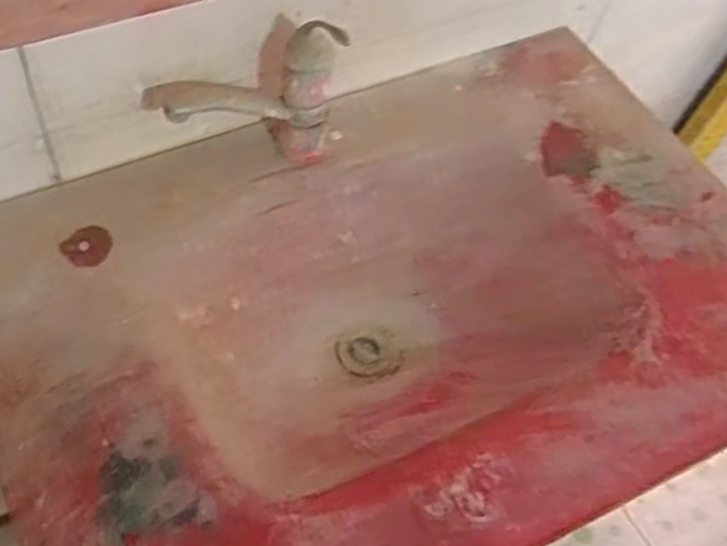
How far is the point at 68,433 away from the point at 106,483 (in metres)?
0.054

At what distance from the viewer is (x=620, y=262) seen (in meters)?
0.838

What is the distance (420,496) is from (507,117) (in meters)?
0.467

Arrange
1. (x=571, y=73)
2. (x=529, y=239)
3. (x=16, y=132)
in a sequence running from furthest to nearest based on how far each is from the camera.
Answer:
(x=571, y=73)
(x=529, y=239)
(x=16, y=132)

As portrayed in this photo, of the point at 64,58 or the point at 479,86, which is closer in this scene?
the point at 64,58

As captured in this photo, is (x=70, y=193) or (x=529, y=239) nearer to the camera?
(x=70, y=193)

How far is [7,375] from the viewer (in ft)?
2.019

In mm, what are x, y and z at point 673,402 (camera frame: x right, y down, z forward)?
(269, 117, 755)

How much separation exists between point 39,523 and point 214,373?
8.99 inches

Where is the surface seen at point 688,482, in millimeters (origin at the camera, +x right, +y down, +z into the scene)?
(606, 405, 1627)

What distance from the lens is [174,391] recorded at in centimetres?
65.5

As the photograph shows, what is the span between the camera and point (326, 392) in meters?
0.828

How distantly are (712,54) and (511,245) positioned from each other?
1.991 feet

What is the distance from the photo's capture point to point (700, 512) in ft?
5.247

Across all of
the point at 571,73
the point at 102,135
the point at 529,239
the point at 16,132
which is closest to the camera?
the point at 16,132

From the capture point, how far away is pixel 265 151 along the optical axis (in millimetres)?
816

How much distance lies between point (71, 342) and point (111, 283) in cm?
7.2

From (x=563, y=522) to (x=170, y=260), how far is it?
0.420 metres

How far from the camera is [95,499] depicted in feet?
1.903

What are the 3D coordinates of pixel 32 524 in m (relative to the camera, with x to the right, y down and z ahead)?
(-0.257, 0.196, 0.556)

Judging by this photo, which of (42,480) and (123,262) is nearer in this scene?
(42,480)

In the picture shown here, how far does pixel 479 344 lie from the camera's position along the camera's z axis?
0.861 meters

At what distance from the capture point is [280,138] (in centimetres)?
82.1
